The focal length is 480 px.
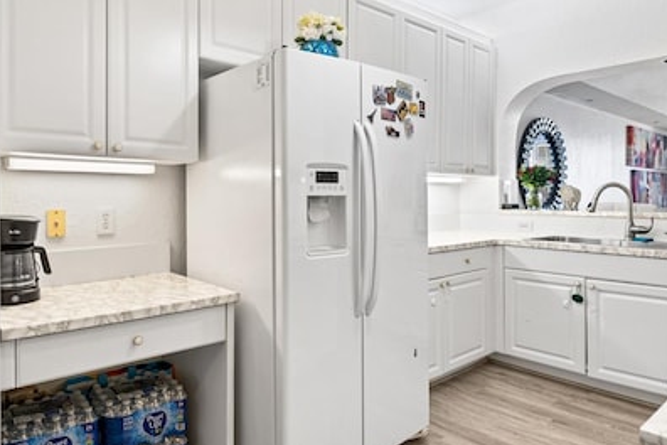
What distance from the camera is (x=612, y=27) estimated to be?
3377 millimetres

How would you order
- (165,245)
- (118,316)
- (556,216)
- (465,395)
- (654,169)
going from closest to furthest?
(118,316) → (165,245) → (465,395) → (556,216) → (654,169)

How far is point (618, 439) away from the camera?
100 inches

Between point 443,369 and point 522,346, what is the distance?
0.68 meters

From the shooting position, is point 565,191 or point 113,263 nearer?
point 113,263

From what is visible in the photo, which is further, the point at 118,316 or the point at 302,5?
the point at 302,5

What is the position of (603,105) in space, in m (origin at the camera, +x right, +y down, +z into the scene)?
(2.78, -1.24, 5.25)

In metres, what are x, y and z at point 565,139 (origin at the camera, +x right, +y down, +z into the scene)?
(2.29, -0.85, 5.05)

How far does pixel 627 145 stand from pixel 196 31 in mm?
5604

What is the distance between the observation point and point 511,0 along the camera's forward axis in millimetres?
3739

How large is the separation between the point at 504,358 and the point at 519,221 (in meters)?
1.06

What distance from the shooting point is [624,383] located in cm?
295

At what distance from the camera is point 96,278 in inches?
83.0

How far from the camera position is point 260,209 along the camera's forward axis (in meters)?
1.86

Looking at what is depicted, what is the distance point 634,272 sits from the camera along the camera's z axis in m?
2.87

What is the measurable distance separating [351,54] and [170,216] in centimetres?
137

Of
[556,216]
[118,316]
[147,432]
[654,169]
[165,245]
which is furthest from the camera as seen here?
[654,169]

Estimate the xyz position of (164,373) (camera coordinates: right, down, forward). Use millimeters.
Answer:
(-771, 677, 2129)

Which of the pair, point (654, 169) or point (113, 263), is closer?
point (113, 263)

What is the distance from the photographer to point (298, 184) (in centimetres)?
181

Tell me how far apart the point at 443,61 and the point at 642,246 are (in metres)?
1.72

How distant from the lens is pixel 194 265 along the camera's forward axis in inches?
88.5

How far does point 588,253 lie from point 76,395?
2.84 m
